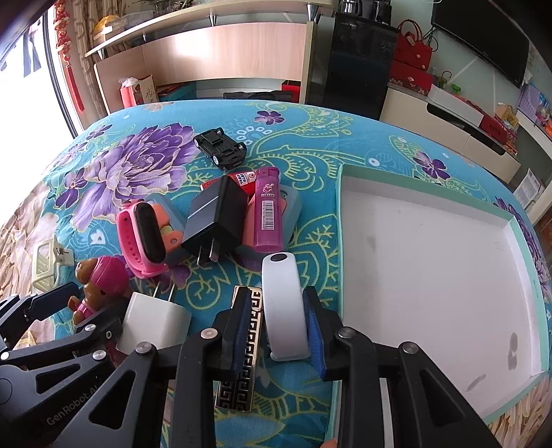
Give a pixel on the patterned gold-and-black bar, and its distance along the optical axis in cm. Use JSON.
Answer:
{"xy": [248, 371], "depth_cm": 9.8}

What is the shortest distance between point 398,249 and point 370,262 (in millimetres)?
34

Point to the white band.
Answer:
[284,304]

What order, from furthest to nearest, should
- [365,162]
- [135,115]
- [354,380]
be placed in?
1. [135,115]
2. [365,162]
3. [354,380]

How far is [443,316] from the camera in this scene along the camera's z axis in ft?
0.41

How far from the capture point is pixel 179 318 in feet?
0.36

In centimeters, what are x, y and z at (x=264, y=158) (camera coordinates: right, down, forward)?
(-1.3, -7.4, 23.4)

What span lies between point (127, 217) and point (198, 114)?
23.4cm

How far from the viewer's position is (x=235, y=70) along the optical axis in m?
1.11

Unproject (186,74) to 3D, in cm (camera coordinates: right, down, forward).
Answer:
(-61.4, -105.7, 115.4)

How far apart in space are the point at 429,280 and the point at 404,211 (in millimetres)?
76

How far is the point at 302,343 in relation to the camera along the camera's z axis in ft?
0.31

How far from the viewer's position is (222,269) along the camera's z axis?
0.15 m

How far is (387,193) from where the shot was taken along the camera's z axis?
19.9 centimetres

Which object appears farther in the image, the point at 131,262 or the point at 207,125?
the point at 207,125

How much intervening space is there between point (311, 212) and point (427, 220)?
0.13 m

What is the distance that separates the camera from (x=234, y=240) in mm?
136

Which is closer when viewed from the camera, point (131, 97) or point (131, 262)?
point (131, 262)

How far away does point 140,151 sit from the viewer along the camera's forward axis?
25.0cm
